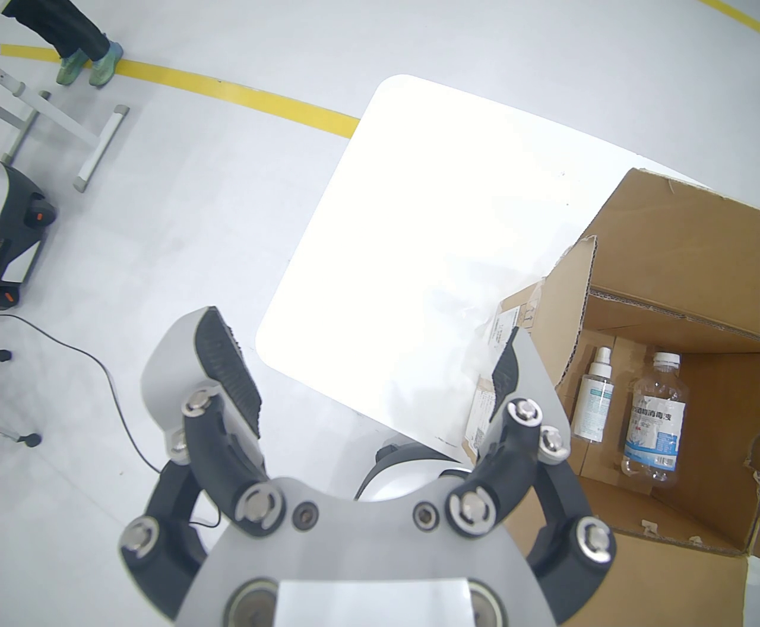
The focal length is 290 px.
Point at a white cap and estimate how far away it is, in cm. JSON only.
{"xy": [667, 360], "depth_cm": 37.0}
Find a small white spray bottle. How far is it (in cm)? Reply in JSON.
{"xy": [595, 396], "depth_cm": 38.8}
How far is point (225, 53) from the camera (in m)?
1.276
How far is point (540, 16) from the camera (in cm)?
114.0
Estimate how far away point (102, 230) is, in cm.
123.1
